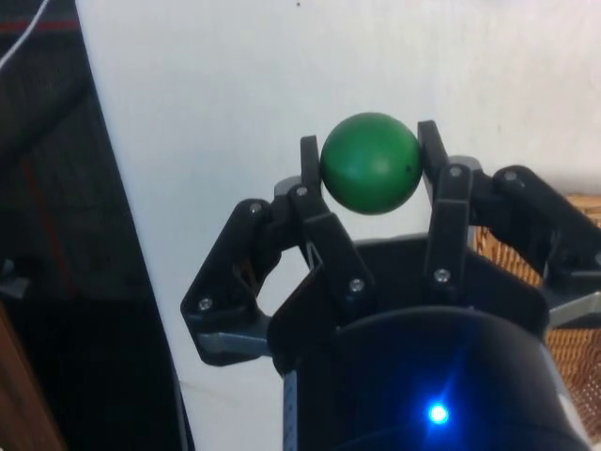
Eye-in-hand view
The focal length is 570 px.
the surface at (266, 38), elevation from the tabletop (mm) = 0
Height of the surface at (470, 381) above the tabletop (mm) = 369
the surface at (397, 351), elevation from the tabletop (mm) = 361
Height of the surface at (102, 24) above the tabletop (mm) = 0
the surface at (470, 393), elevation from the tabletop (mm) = 371
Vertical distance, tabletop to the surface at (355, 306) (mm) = 342
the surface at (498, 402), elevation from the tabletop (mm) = 373
